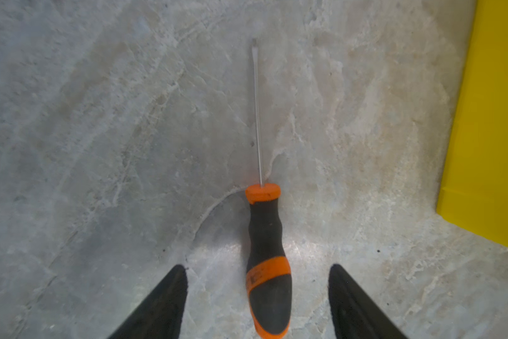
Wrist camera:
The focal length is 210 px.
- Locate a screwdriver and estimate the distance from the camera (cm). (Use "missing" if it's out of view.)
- <266, 248>, 11.5 centimeters
